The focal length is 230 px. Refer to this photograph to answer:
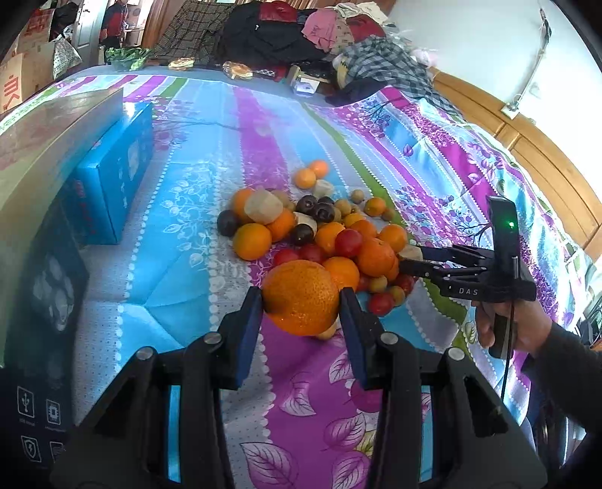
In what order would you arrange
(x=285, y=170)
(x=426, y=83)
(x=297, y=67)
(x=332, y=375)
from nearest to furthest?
(x=332, y=375), (x=285, y=170), (x=426, y=83), (x=297, y=67)

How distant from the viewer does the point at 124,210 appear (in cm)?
17.5

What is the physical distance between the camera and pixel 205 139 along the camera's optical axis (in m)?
0.344

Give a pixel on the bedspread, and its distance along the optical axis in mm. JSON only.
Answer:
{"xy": [195, 181], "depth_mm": 265}

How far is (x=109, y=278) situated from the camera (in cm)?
14.1

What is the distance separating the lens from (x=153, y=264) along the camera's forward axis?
171 millimetres

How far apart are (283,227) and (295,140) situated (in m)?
0.305

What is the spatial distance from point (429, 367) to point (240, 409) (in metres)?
0.132

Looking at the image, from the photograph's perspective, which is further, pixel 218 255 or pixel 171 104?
pixel 171 104

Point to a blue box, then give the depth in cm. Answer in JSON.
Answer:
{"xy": [112, 185], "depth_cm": 13.7}

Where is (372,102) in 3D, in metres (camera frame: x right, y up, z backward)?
(0.310, 0.566, -0.803)

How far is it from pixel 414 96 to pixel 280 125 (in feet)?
2.091

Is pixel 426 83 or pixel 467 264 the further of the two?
pixel 426 83

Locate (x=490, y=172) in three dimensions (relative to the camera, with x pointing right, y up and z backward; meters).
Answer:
(0.567, 0.193, -0.484)

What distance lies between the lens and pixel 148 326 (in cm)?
13.4

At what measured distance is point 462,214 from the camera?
1.749 feet

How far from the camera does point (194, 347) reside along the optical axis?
66 millimetres

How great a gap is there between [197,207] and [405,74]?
1.091 m

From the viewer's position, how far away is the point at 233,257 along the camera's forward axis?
215mm

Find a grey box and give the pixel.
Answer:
(48, 138)
